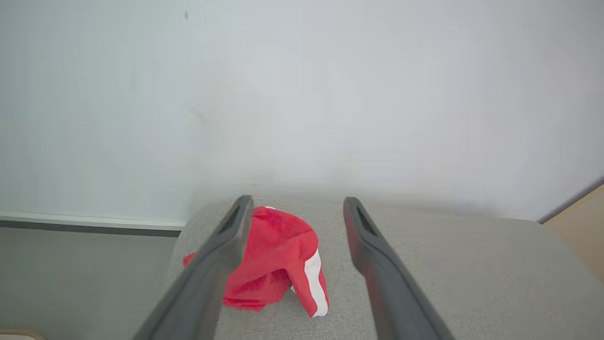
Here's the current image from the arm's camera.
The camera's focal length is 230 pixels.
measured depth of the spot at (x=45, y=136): 43.9 cm.
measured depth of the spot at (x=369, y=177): 53.6 cm.
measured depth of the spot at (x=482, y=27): 32.5 cm.
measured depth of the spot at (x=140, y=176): 52.0 cm.
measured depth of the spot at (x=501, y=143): 46.2 cm.
